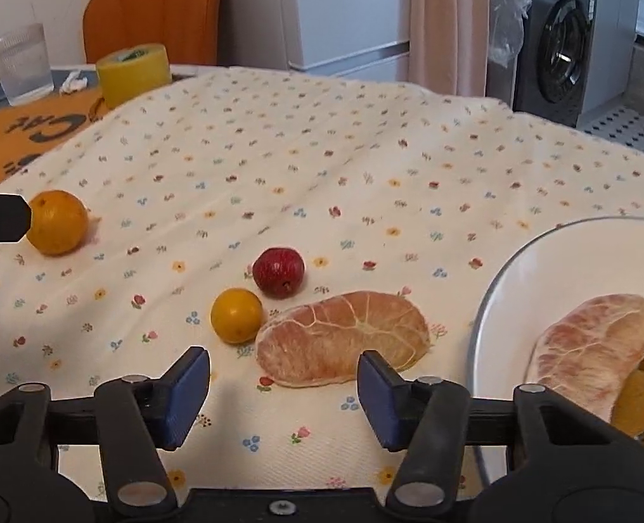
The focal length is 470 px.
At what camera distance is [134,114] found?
1.276 feet

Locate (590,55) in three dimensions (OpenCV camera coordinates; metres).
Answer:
(1.169, -0.860, 1.650)

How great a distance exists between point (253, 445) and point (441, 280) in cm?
12.3

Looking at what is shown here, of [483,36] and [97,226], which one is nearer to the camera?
[97,226]

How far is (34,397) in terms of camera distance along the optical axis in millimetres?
77

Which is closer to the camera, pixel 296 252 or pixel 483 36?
pixel 296 252

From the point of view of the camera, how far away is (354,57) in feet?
3.27

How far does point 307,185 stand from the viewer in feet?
1.02

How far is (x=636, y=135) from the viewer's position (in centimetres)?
189.0

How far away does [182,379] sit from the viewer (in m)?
0.11

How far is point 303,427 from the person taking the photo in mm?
180

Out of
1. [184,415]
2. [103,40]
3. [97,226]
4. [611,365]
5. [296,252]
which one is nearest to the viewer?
[184,415]

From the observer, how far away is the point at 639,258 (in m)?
0.20

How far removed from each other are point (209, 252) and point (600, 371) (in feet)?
0.68

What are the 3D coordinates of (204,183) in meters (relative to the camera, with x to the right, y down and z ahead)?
(-0.081, -0.054, 0.319)

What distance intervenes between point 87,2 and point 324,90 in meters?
1.01

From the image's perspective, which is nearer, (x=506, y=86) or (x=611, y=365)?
(x=611, y=365)

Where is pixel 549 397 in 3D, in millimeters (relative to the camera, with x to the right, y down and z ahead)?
(46, 27, 85)

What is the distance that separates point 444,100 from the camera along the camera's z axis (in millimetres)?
382

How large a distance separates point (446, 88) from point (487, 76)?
0.32 m

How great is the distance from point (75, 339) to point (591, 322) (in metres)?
0.24

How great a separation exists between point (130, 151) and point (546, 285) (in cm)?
32.6

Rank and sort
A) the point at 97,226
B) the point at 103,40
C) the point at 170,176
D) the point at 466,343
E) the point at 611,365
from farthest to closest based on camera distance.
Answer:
the point at 103,40 > the point at 170,176 > the point at 97,226 > the point at 466,343 > the point at 611,365
